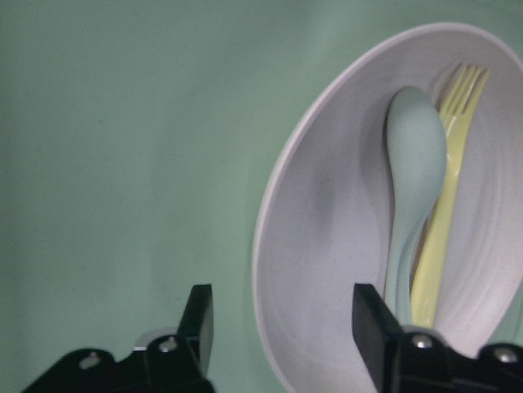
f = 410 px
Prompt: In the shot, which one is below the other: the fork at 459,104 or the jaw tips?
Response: The jaw tips appear below the fork at 459,104 in the shot.

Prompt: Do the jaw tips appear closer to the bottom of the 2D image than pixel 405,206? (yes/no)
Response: Yes.

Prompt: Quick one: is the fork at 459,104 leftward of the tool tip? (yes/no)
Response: No.

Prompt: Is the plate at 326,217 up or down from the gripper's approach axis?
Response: In the end effector's frame, the vertical direction toward the plate at 326,217 is up.

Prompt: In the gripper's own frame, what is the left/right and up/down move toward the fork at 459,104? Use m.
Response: The sideways and vertical offset from the gripper's axis to the fork at 459,104 is 0.093 m to the right and 0.079 m up.

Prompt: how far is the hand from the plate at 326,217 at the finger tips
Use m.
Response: The separation between the fingertips and the plate at 326,217 measures 0.056 m.

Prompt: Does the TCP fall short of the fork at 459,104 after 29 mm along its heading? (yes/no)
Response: Yes.

